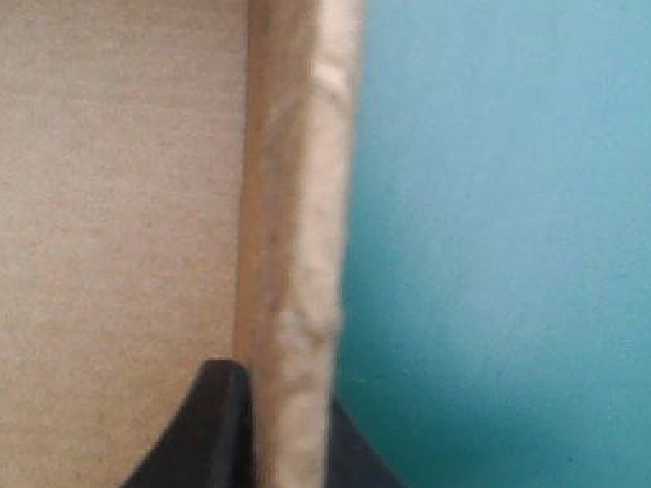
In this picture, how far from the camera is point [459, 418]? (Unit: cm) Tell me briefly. Looking through the camera, point [459, 418] is about 17 centimeters away.
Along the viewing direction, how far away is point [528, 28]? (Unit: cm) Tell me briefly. From the lens, point [528, 28] is about 17 centimeters away.
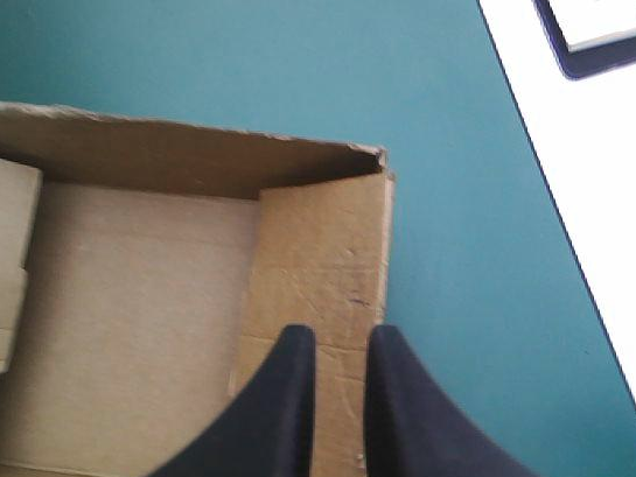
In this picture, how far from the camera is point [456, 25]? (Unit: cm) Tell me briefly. Looking through the camera, point [456, 25] is about 40 centimeters away.
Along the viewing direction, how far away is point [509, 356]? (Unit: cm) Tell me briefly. From the lens, point [509, 356] is about 36 centimeters away.
